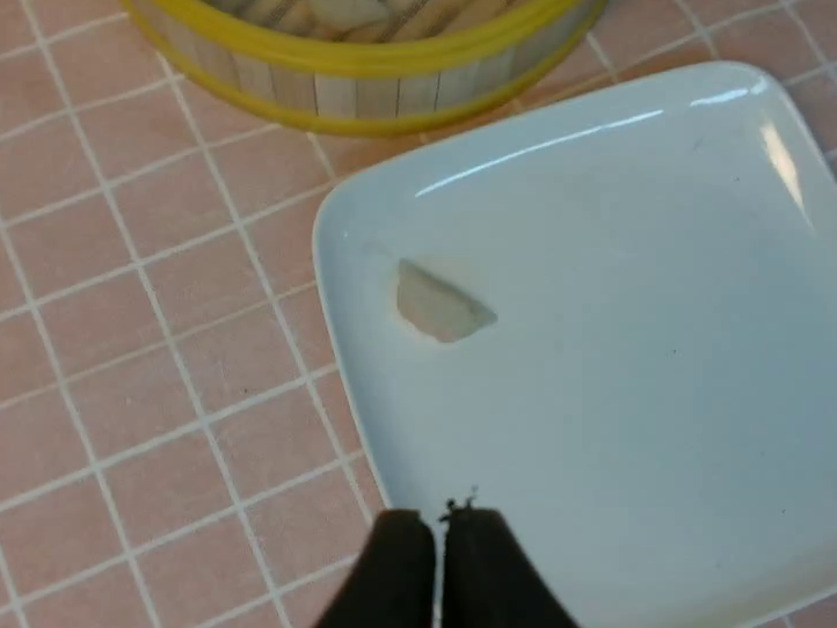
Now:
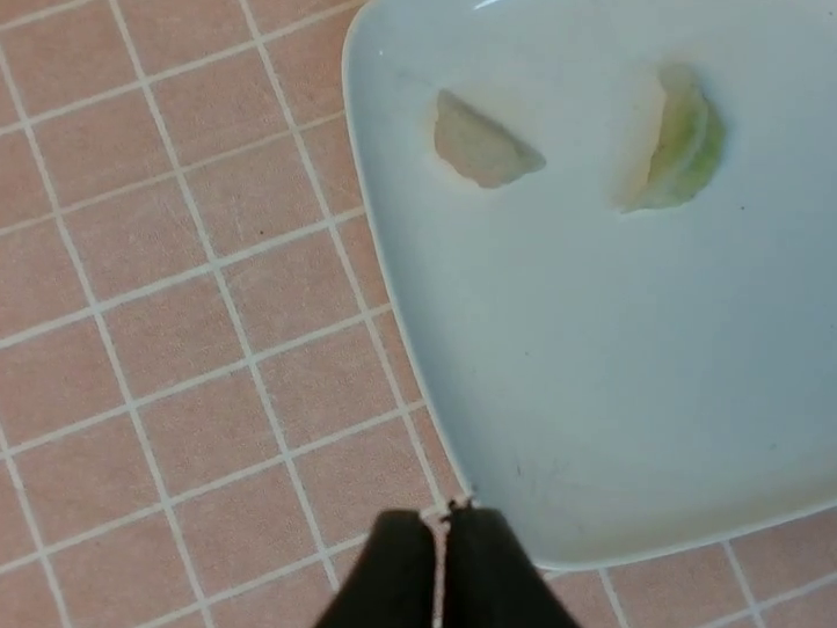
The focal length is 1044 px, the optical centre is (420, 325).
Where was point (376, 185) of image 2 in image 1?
[346, 345]
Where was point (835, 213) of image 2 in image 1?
[755, 351]
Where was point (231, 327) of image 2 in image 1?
[220, 478]
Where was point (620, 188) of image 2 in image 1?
[564, 337]
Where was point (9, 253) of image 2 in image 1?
[18, 420]
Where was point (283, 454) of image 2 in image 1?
[271, 592]
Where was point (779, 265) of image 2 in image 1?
[710, 400]
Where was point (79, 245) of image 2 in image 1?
[81, 409]
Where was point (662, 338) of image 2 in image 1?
[610, 470]
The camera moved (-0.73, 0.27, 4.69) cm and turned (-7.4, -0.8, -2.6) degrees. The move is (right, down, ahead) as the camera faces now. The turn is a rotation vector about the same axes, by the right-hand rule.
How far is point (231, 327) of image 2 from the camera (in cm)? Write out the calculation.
Same point in image 1: (220, 478)
Lens distortion: small
With the camera's turn undone = (220, 478) rotated by (7.4, 0.8, 2.6) degrees = (233, 333)
Shift in y = 333 - 327 = 6 px, too small to triangulate
Depth ≈ 39.8 cm
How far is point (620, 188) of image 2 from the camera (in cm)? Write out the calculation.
Same point in image 1: (564, 337)
Lens distortion: small
With the camera's turn undone = (564, 337) rotated by (7.4, 0.8, 2.6) degrees = (582, 208)
Shift in x = 582 - 620 = -38 px
Pixels from centre = 582 - 420 = 162 px
Depth = (focal length · move right - pixels from centre · move ahead) / shift = (1044 · (-0.73) - 162 · 4.69) / (-38) = (-762.12 - 759.78) / (-38) = -1521.9 / (-38) = 40.1 cm
